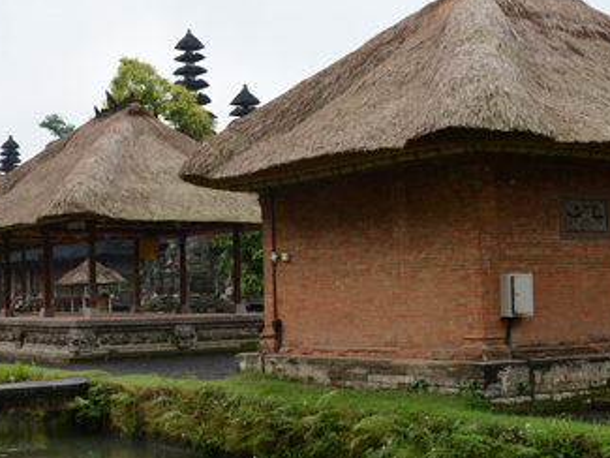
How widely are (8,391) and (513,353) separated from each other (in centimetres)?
681

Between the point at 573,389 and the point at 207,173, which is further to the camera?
the point at 207,173

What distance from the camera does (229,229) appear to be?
22.7m

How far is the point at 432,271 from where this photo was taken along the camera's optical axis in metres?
11.0

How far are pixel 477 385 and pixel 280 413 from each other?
216 centimetres

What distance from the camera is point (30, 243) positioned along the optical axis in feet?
91.0

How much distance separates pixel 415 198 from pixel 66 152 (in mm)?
13504

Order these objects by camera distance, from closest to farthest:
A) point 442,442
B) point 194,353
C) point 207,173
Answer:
point 442,442 → point 207,173 → point 194,353

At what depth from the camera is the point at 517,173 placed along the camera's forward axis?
35.3 ft

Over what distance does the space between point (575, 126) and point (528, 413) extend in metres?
3.17

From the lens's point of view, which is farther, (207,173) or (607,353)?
(207,173)

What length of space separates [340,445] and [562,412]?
113 inches

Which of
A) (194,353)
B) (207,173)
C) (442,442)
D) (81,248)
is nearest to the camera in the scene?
(442,442)

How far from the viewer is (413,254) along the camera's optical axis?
11.3m

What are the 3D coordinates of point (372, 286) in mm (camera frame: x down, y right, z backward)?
(729, 866, -11878)

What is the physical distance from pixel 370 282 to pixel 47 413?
502 centimetres

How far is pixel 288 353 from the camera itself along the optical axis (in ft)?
42.6

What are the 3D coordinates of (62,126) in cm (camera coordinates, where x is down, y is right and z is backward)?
(-730, -1723, -6518)

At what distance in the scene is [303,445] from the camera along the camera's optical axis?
944 centimetres

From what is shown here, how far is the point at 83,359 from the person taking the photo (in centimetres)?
1881

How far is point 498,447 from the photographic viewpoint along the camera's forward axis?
766 cm

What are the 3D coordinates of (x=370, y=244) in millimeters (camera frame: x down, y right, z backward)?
(201, 847, -11925)

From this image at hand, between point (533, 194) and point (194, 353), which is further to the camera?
point (194, 353)
